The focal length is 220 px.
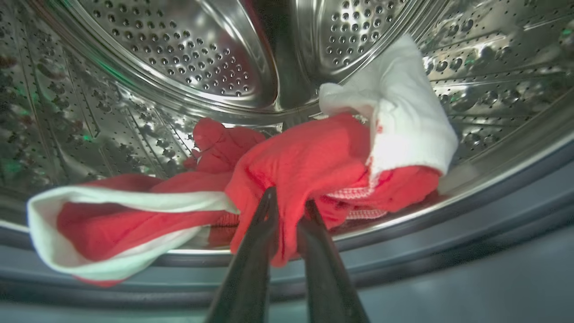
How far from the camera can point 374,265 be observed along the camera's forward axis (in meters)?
0.130

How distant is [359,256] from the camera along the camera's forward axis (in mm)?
135
